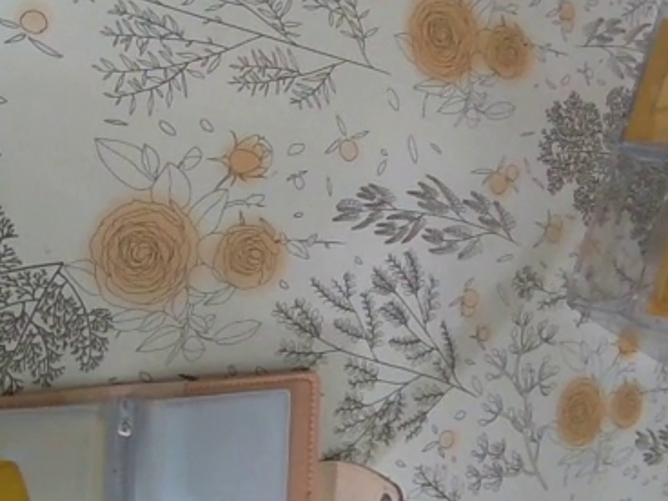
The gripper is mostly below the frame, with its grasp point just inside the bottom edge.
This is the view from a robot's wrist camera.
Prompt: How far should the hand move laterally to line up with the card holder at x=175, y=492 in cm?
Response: left by 7.2

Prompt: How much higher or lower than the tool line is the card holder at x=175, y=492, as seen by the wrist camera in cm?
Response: down by 12.8

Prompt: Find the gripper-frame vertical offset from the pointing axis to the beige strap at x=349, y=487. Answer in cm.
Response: down by 15.9

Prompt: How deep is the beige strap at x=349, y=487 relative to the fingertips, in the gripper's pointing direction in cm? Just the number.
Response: 15.5

